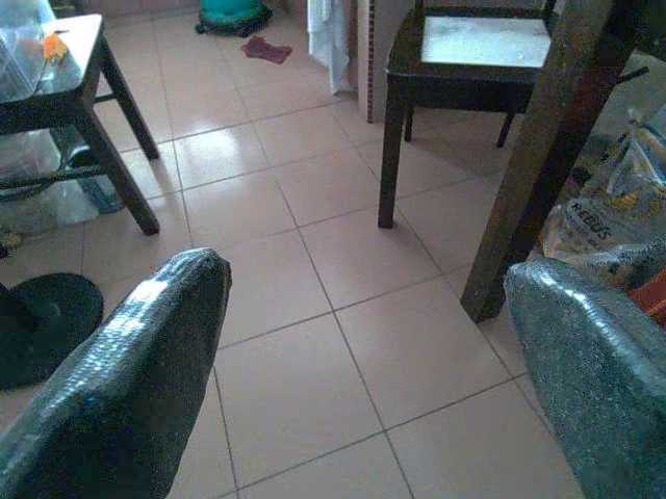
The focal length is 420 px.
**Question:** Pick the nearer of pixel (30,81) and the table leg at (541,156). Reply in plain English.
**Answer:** That would be the table leg at (541,156).

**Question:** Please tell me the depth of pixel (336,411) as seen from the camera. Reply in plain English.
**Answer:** 81.0 cm or so.

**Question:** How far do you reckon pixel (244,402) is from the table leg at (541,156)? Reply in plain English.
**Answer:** I get 68.1 cm.

